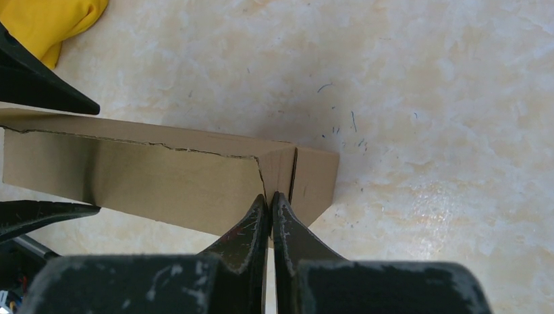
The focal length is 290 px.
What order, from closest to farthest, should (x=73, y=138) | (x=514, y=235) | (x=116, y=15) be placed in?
1. (x=73, y=138)
2. (x=514, y=235)
3. (x=116, y=15)

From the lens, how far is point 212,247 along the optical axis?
8.1cm

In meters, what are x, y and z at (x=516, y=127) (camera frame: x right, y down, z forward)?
(0.240, -0.029, 0.287)

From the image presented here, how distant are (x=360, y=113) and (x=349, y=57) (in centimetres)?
6.8

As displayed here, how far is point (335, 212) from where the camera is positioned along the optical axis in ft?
1.113

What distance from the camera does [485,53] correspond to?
0.981 ft

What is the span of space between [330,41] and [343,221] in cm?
21.4

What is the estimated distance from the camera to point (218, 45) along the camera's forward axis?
400mm

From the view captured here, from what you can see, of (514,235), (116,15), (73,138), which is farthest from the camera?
(116,15)

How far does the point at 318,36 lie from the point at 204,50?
0.160 metres

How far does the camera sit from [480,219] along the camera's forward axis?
29.3cm

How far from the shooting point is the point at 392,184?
321mm

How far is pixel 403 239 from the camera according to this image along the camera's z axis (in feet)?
1.033

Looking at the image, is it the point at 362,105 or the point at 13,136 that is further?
the point at 362,105

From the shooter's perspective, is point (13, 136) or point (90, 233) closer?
point (13, 136)

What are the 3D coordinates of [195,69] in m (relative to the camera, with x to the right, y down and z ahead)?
(-0.115, -0.123, 0.410)

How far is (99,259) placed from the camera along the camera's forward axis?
0.110ft

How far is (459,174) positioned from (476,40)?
14.2 cm

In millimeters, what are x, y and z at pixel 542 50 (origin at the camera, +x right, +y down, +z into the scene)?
(263, -105, 284)

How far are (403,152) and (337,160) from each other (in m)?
0.072

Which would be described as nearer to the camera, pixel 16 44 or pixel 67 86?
pixel 16 44

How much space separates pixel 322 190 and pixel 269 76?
172 millimetres

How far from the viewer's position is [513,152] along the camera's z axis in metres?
0.287
